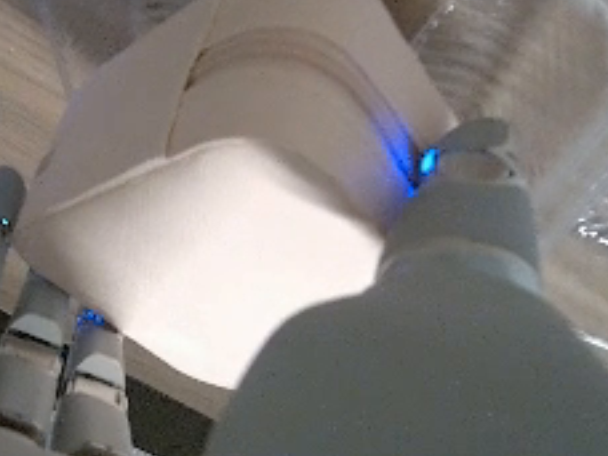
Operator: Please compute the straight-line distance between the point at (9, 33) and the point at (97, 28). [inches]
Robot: approx 1.8 inches
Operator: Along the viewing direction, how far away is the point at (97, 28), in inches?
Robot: 8.5 inches.
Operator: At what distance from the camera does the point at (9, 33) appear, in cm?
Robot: 22.8 centimetres.
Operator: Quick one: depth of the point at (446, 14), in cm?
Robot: The depth is 18.7 centimetres.
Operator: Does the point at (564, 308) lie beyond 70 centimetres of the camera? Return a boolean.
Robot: false
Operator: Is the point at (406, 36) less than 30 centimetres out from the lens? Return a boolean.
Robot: true
